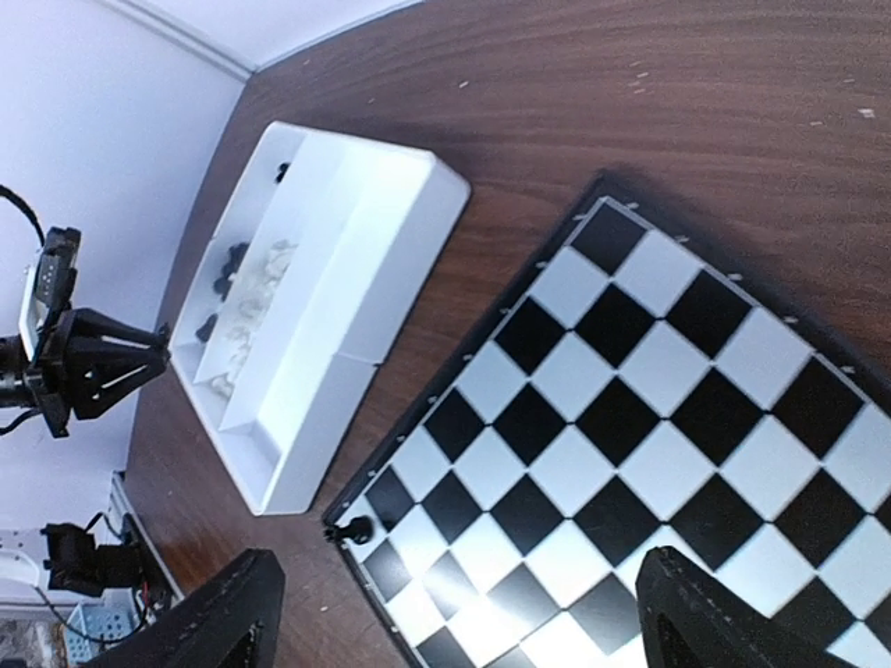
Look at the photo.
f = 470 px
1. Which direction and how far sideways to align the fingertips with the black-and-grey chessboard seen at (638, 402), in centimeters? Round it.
Right 8 cm
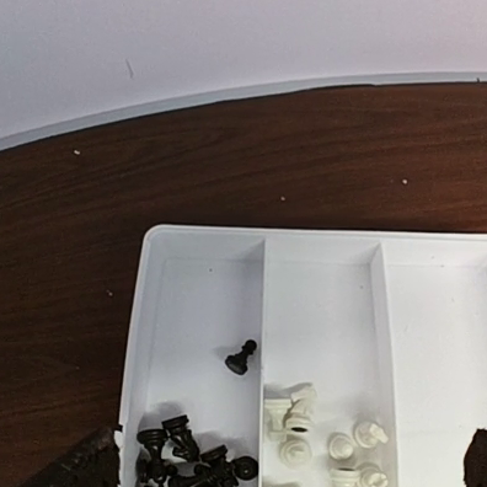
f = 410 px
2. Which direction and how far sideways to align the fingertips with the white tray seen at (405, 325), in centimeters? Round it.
Right 8 cm
